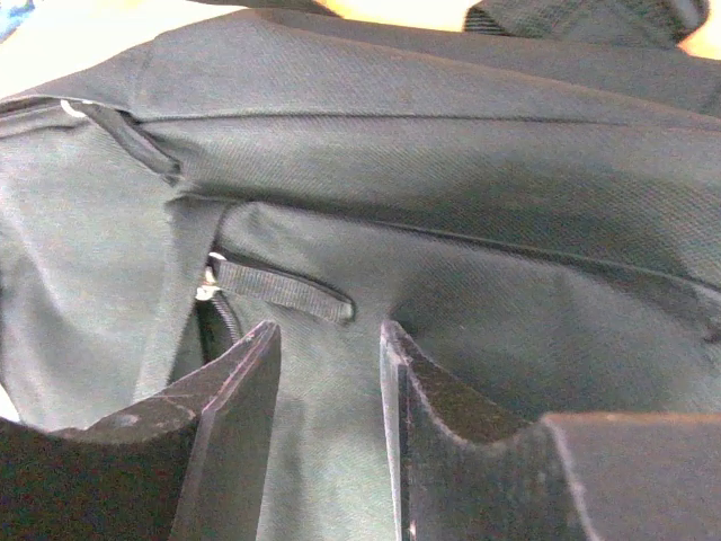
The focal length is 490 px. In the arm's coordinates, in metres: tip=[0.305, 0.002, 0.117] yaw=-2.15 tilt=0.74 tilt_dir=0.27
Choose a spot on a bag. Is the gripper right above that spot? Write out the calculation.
Bag: at (544, 197)
Where the gripper would land: (358, 311)
Offset right in the image ≈ 0.052 m
Offset up in the image ≈ 0.046 m
Image right, in the arm's axes = (cos(yaw), sin(yaw)) = (cos(-2.15), sin(-2.15)) = (-0.547, -0.837)
Image up, in the arm's axes = (-sin(yaw), cos(yaw)) = (0.837, -0.547)
Move = offset right · image right + offset up · image up = 0.052 · (-0.547, -0.837) + 0.046 · (0.837, -0.547) = (0.010, -0.069) m
New position = tip + move = (0.305, 0.002) + (0.010, -0.069) = (0.315, -0.067) m
Distance to move = √(0.010² + (-0.069)²) = 0.070 m
Lined up (within 0.02 m)? 0.070 ≥ 0.02, so no
